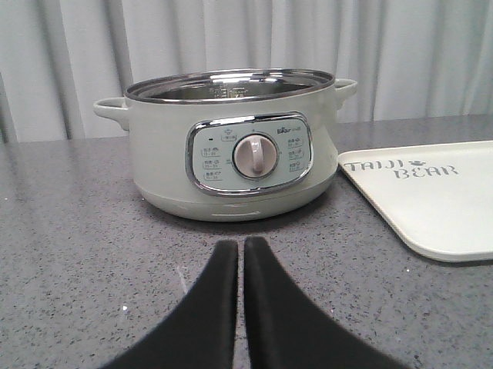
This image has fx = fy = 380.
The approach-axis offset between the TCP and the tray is 29 centimetres.
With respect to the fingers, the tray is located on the right.
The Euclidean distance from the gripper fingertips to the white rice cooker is 22 centimetres.
